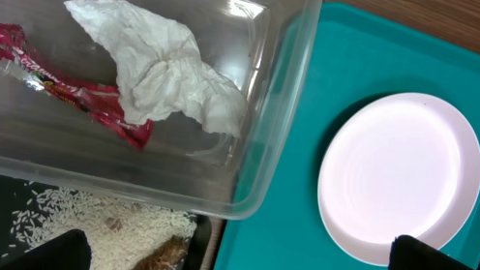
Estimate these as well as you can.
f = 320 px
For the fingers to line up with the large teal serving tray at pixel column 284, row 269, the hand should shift 4.8 centimetres right.
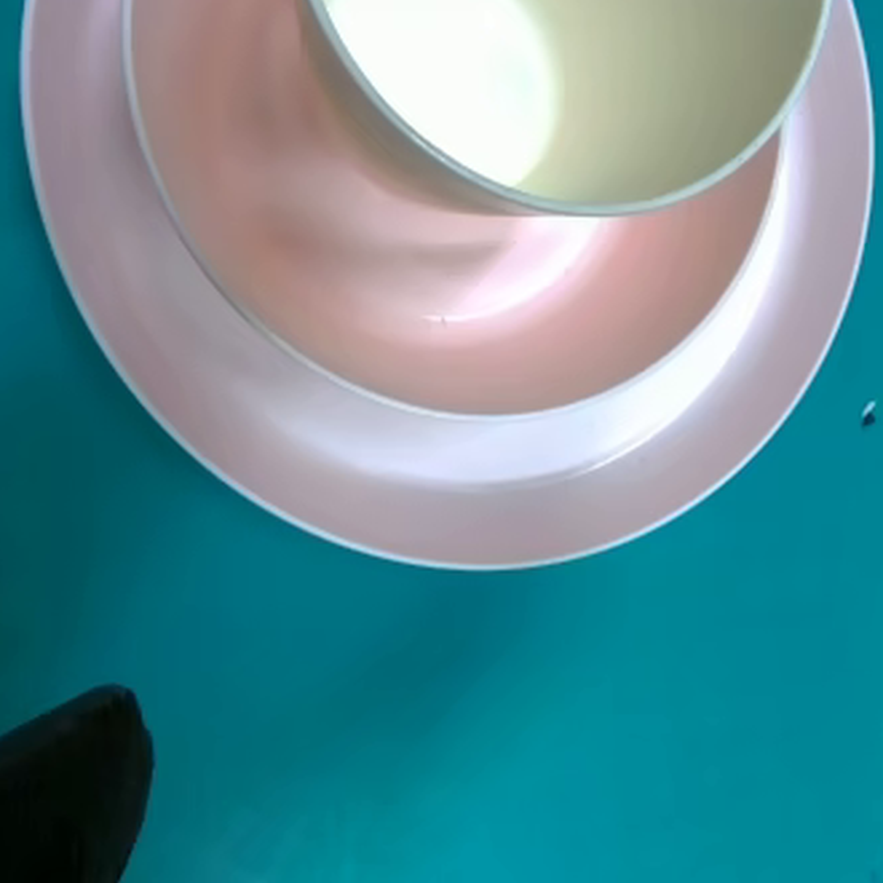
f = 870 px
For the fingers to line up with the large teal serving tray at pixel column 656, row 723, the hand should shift 2.6 centimetres right.
